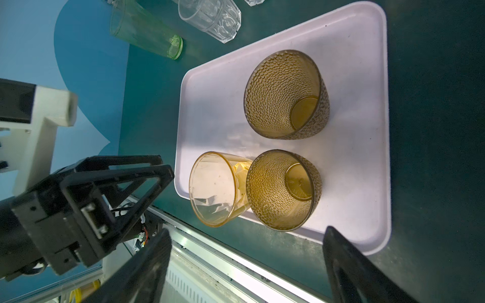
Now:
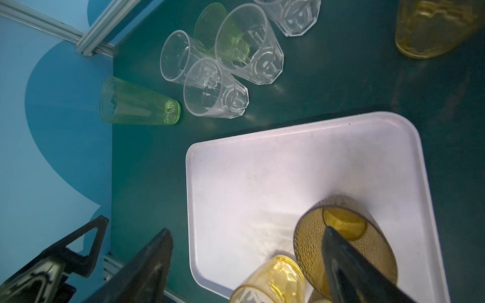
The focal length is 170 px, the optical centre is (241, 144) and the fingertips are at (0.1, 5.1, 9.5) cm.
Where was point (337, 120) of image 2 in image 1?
[314, 20]
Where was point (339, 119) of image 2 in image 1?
[316, 18]
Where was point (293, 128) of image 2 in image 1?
[274, 37]
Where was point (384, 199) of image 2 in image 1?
[347, 92]
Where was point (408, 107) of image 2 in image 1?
out of view
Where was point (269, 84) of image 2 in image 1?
[260, 4]
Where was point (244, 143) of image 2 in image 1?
[232, 63]
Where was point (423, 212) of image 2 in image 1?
[379, 98]
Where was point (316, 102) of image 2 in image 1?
[299, 11]
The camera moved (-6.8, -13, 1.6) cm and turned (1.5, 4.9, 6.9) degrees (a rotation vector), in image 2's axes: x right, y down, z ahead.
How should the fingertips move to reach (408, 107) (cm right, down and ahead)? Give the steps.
Same point in image 1: out of view, so can't triangulate
Estimated depth ≈ 19.8 cm
Right of the camera ≈ 19.5 cm
Down from the camera ≈ -4.0 cm
Offset = (right, down, depth) − fingertips = (19.5, -4.0, 19.8) − (0.1, 5.1, 9.5) = (19.4, -9.1, 10.3) cm
Would the fingertips close on that exact spot? no
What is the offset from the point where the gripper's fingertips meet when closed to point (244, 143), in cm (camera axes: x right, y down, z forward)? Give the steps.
Same point in image 1: (232, 63)
Lens distortion: small, but non-square pixels can throw off triangulation
Estimated depth ≈ 31.4 cm
Right of the camera ≈ 0.4 cm
Down from the camera ≈ -0.2 cm
Offset = (right, down, depth) − fingertips = (0.4, -0.2, 31.4) − (0.1, 5.1, 9.5) = (0.3, -5.3, 21.9) cm
Would the fingertips close on that exact spot? no
